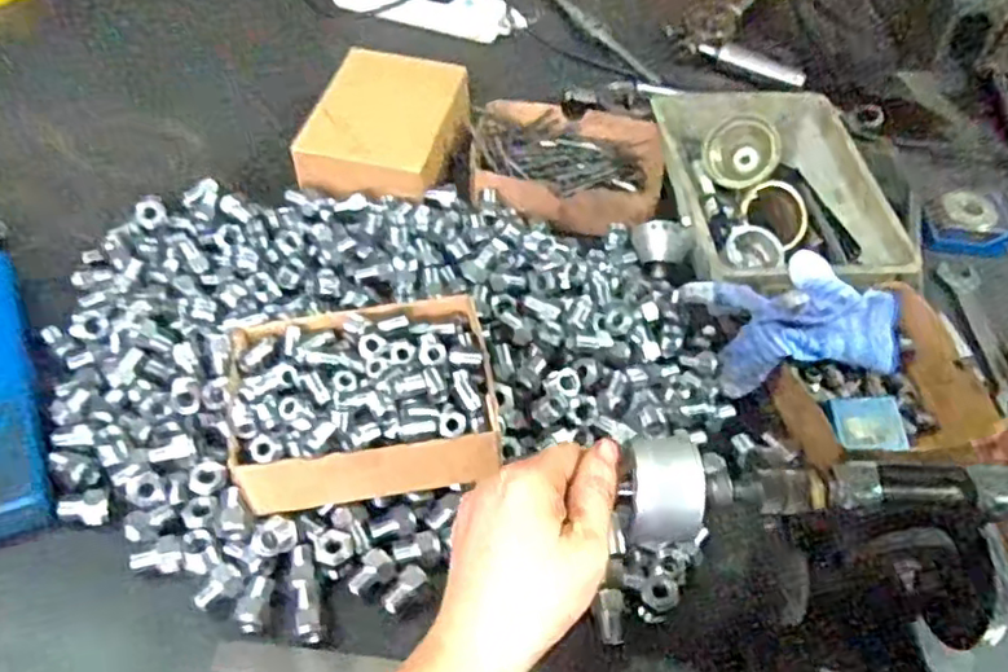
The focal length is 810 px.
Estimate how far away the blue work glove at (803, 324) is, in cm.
61.2
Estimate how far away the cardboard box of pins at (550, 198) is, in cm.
74.2
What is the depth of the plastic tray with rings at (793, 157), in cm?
71.8
